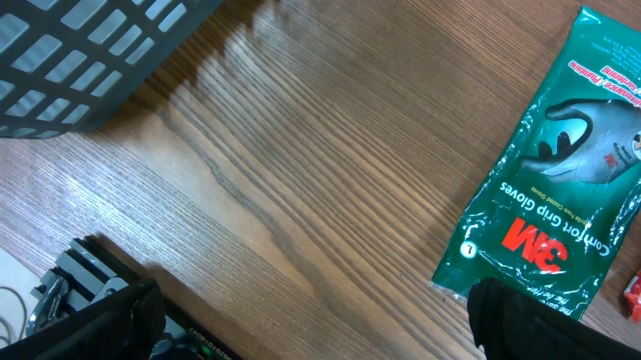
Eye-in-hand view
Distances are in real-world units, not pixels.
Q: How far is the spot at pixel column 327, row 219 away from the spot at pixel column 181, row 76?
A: 19.1 centimetres
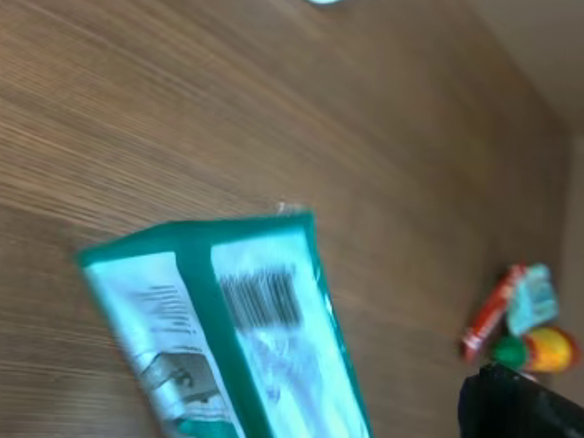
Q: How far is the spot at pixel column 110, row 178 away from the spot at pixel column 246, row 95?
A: 13.0 centimetres
